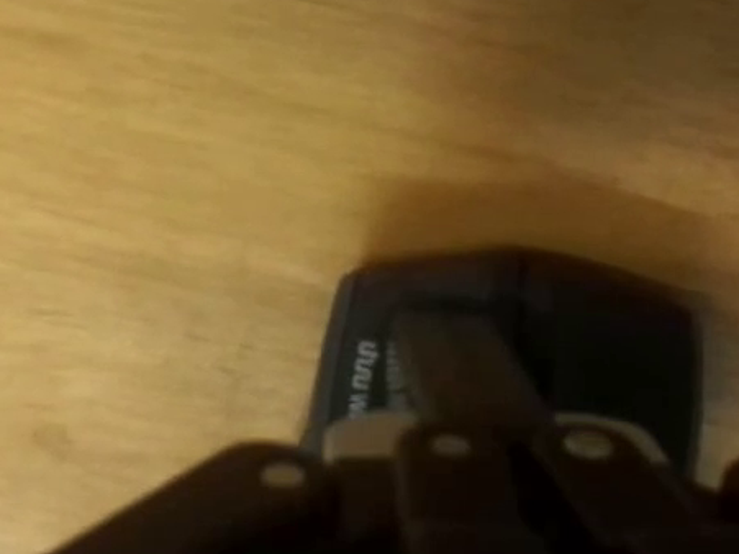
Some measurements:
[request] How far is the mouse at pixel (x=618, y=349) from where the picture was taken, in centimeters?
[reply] 18.1 centimetres.
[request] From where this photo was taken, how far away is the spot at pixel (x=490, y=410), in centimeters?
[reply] 14.1 centimetres.
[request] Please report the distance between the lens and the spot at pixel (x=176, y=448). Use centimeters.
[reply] 22.8 centimetres.
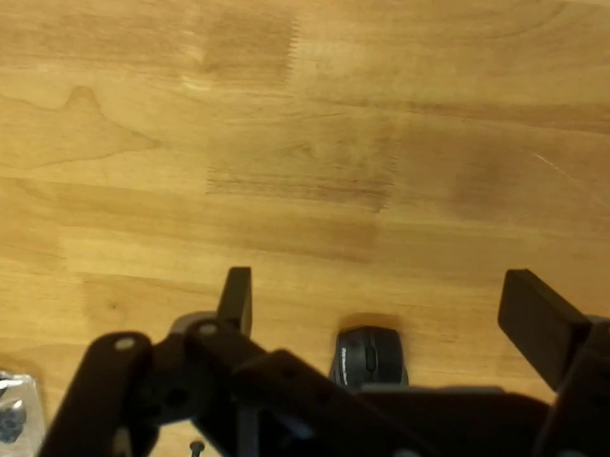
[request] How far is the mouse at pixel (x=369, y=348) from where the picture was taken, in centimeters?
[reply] 38.8 centimetres.
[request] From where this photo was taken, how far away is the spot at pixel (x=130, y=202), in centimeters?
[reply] 34.8 centimetres.
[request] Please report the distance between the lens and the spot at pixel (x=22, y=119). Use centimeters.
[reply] 31.8 centimetres.
